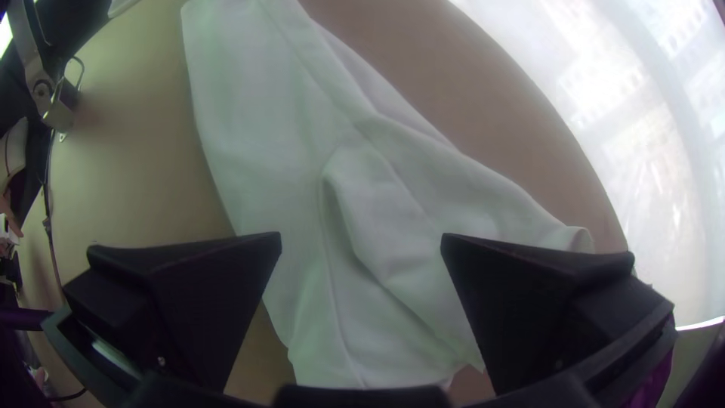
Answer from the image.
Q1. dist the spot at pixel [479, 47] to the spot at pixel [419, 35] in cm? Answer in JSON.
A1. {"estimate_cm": 9.0}

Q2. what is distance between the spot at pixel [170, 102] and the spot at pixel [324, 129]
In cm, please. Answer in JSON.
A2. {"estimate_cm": 20.2}

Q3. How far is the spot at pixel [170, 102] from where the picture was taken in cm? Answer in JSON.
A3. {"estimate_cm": 24.0}

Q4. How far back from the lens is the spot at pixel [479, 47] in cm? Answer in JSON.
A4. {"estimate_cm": 31.1}

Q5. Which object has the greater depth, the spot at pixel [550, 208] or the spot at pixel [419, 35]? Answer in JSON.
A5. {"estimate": "spot at pixel [419, 35]"}

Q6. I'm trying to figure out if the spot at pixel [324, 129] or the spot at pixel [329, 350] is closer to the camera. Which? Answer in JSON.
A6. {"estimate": "spot at pixel [329, 350]"}

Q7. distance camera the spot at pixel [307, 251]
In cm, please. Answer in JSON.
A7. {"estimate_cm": 20.0}

